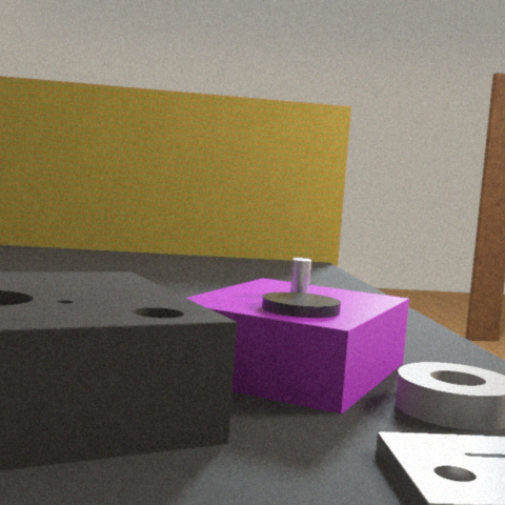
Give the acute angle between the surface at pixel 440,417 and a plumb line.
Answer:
0°
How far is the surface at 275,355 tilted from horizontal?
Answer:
90°
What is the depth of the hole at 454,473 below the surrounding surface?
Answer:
0.6 cm
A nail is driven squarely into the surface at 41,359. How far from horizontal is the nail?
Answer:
0°
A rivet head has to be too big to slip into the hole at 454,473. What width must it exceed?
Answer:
1.8 cm
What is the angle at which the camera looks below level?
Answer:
7°
